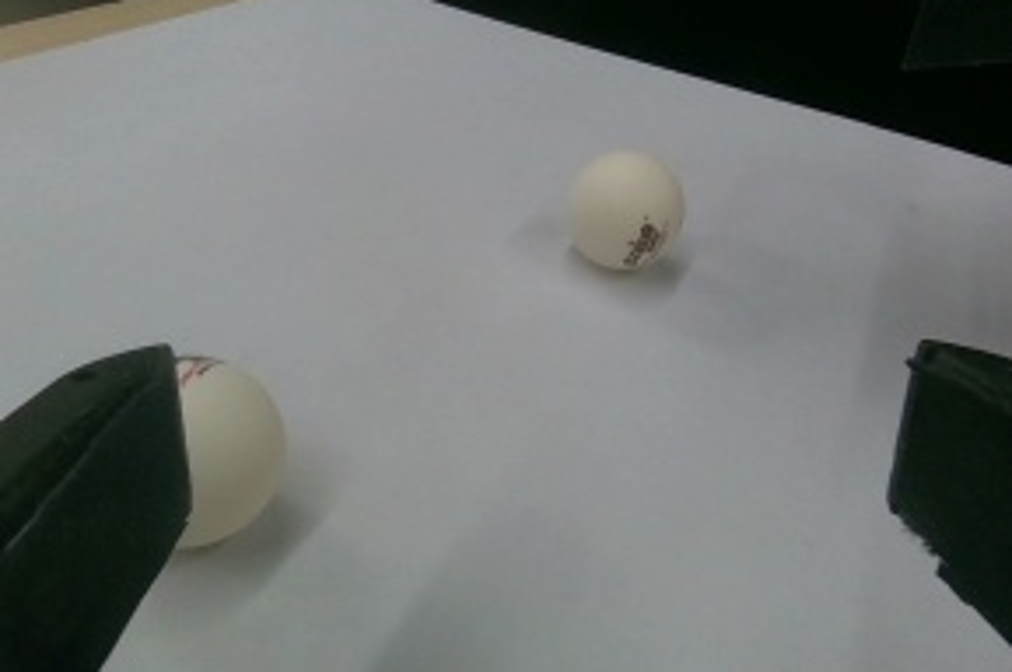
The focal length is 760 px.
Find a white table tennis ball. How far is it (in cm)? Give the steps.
Pixel: (625, 190)
Edge pixels: (628, 152), (628, 267)
Size in pixels = 267 - 152 = 115 px
True size ≈ 3.7 cm
Depth = focal length * true size / size in pixels = 760 * 3.7 / 115 = 24.5 cm
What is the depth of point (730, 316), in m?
0.251
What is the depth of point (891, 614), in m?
0.168
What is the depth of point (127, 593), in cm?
6.9
